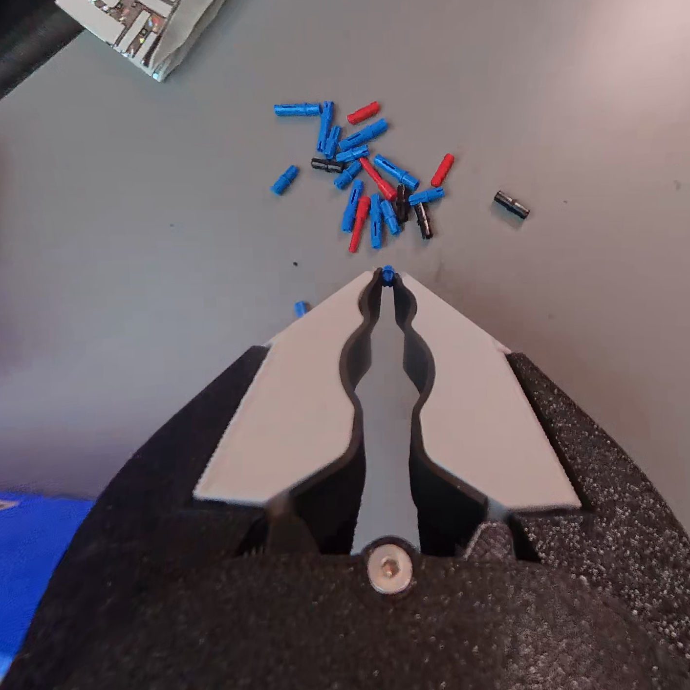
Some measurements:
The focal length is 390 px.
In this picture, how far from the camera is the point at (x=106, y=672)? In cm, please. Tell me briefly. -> About 4.9 centimetres.
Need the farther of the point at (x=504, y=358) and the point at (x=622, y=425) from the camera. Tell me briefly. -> That's the point at (x=622, y=425).
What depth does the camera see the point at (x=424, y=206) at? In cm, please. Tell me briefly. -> Somewhere near 16.8 centimetres.
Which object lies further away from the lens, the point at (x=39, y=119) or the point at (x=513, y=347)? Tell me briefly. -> The point at (x=39, y=119) lies farther out.
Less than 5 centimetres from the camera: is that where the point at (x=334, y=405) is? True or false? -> false
